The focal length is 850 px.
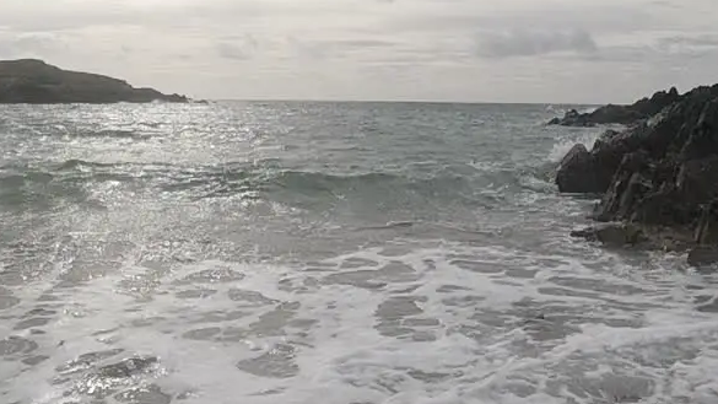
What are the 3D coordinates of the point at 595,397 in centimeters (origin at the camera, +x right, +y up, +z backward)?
(190, -155, -672)

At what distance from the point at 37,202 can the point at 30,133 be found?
23571mm

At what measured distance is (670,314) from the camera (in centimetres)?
906

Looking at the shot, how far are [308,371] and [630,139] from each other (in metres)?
15.5

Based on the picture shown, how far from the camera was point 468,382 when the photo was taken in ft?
23.7

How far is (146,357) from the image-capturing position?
8192mm

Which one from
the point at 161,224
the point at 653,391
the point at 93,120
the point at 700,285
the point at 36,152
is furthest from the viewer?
the point at 93,120

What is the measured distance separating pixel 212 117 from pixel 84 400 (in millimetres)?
68279

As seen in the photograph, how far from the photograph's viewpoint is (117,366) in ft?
26.1

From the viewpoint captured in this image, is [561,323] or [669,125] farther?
[669,125]

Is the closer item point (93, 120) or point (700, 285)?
point (700, 285)

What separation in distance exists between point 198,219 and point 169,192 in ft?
14.5

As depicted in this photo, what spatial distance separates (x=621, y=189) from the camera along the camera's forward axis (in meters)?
16.5

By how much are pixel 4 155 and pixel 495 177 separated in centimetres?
1578

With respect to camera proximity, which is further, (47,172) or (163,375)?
(47,172)

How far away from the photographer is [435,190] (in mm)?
21308

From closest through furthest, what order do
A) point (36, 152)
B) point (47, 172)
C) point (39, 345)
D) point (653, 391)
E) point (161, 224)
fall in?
point (653, 391) < point (39, 345) < point (161, 224) < point (47, 172) < point (36, 152)

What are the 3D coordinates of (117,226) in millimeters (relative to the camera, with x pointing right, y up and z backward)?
(-4361, -423, -16135)

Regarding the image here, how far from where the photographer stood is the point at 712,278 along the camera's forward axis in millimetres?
10904

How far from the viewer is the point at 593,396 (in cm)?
675

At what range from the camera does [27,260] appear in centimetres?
1293

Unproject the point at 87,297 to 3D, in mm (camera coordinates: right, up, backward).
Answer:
(-3208, -1128, -10668)

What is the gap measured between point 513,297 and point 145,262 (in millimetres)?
5627
